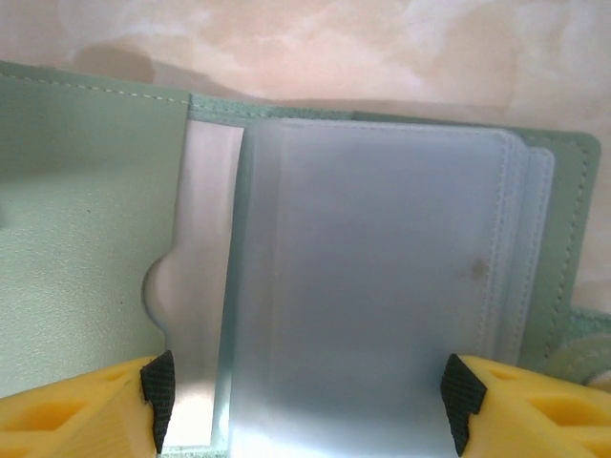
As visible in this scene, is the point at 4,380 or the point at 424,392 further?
the point at 4,380

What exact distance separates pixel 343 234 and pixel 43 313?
10.0 cm

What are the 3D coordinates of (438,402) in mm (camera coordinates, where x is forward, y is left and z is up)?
(96, -34, -43)

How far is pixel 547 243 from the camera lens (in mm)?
94

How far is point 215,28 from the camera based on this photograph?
10.2 centimetres

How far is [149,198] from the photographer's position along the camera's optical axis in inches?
4.32

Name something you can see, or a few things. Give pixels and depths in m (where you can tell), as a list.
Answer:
- pale credit card [211,239]: 0.108 m
- clear sleeves [382,287]

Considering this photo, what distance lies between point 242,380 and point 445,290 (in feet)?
0.189

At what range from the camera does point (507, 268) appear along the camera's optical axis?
3.65 inches

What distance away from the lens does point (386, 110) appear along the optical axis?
0.319ft

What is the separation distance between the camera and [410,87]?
9.6 cm

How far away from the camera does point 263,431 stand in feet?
0.327

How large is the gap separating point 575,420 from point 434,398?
32 mm

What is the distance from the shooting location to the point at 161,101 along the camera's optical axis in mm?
106

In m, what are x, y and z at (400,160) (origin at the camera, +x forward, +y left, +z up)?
(0.091, -0.023, 0.018)

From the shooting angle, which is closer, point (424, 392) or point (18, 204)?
point (424, 392)

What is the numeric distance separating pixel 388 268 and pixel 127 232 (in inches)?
3.01

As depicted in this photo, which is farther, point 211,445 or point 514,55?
point 211,445
